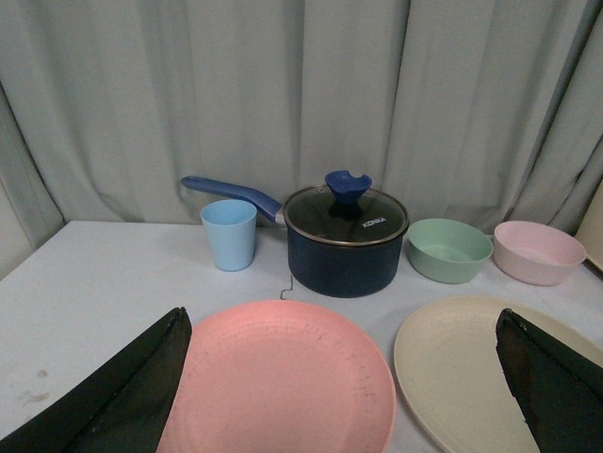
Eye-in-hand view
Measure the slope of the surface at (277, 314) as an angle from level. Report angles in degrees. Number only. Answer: 49
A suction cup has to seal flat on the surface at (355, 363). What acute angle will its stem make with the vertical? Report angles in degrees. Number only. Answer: 34
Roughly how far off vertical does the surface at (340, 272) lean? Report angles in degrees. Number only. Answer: 5
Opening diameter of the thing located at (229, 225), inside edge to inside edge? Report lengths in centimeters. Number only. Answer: 7
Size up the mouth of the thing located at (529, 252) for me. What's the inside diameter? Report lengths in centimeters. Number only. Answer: 12
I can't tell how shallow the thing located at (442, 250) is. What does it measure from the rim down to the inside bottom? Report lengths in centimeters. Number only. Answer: 4
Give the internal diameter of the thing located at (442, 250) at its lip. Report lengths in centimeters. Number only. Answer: 11
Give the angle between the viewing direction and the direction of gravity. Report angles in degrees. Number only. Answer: 59
